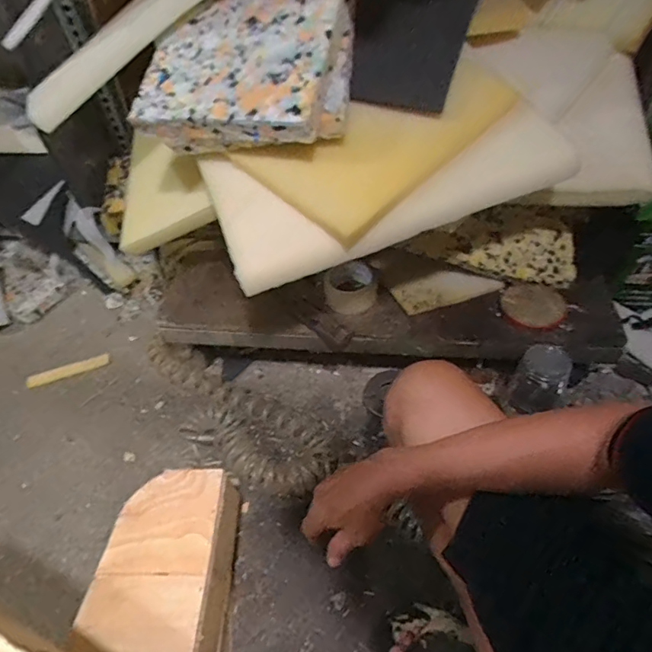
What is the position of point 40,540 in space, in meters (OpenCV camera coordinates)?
(-0.493, 0.371, 0.822)

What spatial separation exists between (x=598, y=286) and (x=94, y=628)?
0.914 metres

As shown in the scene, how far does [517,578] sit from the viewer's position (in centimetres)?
47.3

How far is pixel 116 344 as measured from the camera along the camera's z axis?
110.1cm

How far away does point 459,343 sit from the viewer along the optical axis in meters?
0.806

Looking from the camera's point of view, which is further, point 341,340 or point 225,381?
point 225,381

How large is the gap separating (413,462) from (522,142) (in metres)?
0.484

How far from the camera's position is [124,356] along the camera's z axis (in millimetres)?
1069

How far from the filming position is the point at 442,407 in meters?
0.533

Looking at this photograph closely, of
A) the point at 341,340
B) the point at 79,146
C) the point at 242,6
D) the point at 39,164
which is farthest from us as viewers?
the point at 39,164

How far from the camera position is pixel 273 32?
1.932ft

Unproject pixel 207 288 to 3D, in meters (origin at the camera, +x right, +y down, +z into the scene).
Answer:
(-0.228, -0.072, 0.914)

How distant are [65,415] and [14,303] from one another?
15.47 inches

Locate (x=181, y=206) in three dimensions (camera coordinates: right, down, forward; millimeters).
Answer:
(-241, -199, 794)

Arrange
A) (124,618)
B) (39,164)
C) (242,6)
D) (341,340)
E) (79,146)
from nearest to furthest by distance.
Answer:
(124,618), (242,6), (341,340), (79,146), (39,164)

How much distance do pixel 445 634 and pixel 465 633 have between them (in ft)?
0.081

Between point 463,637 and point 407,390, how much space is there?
1.148ft

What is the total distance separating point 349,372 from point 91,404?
0.544 meters

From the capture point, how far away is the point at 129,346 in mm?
1092

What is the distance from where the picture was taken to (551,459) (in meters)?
0.438

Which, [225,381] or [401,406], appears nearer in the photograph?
[401,406]

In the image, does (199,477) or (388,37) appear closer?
(199,477)

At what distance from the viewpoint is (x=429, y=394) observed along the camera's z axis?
538 mm
